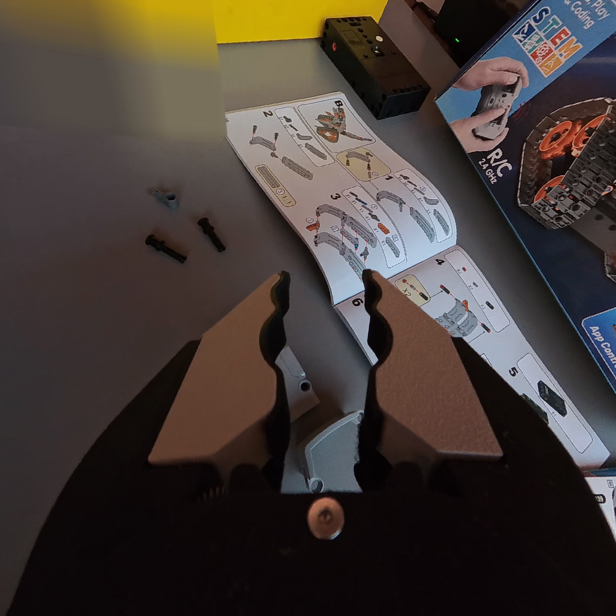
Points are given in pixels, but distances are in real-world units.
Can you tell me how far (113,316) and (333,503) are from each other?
17.0 centimetres

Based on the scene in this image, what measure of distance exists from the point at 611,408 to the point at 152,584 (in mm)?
308

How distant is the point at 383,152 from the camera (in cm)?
26.1

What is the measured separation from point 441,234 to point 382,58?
0.186m

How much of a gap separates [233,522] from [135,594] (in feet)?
0.046

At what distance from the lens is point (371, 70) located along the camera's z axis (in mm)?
272

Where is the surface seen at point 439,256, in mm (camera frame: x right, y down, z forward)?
(105, -41, 237)

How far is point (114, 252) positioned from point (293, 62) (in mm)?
243

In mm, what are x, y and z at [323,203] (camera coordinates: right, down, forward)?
(13, -75, 222)

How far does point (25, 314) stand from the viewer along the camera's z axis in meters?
0.173

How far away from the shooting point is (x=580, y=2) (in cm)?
19.3

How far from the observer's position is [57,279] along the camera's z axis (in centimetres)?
18.2

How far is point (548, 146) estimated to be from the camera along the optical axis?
210 mm

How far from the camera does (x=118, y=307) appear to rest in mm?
182

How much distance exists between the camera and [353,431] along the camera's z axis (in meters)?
0.181

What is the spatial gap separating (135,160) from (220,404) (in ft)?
0.690

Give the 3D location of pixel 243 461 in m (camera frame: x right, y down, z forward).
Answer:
(-0.013, 0.033, 0.069)

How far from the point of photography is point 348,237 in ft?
0.688
